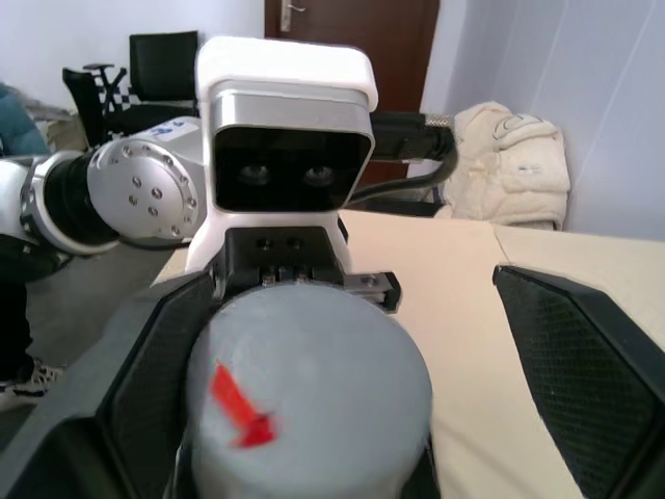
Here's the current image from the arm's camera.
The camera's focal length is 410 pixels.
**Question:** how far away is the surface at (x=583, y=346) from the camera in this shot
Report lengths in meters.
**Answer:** approximately 0.068 meters

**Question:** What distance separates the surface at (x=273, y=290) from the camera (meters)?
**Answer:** approximately 0.088 meters

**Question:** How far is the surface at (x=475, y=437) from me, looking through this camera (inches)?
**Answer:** approximately 11.4 inches

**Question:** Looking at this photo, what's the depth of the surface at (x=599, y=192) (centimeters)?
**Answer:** approximately 84.2 centimeters

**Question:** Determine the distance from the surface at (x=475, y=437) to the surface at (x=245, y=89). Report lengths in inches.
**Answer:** approximately 11.3 inches

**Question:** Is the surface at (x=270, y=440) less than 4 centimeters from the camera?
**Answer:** no

